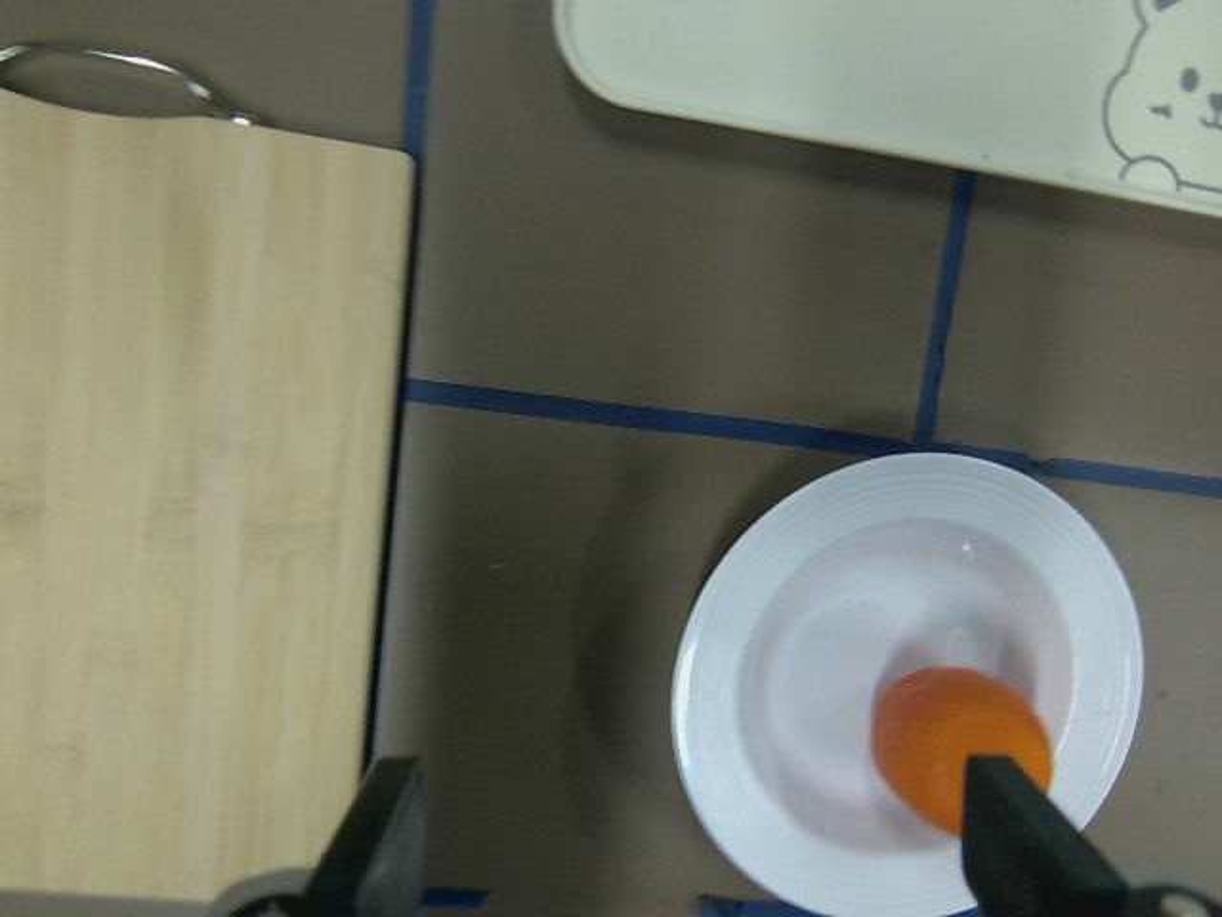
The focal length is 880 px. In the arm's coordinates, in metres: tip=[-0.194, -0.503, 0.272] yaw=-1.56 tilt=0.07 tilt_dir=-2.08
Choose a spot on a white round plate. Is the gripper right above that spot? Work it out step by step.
White round plate: at (902, 564)
Spot straight below the gripper: (606, 501)
Gap right in the picture: about 0.145 m
Gap up in the picture: about -0.035 m
Picture right, in the arm's axes = (cos(yaw), sin(yaw)) = (cos(-1.56), sin(-1.56)) = (0.011, -1.000)
Picture up, in the arm's axes = (-sin(yaw), cos(yaw)) = (1.000, 0.011)
Move = gap right * picture right + gap up * picture up = 0.145 * (0.011, -1.000) + (-0.035) * (1.000, 0.011) = (-0.033, -0.145) m
Goal = tip + move = (-0.194, -0.503) + (-0.033, -0.145) = (-0.227, -0.648) m
Length of the move = sqrt((-0.033)^2 + (-0.145)^2) = 0.149 m
Lined up (within 0.02 m)? 0.149 >= 0.02, so no
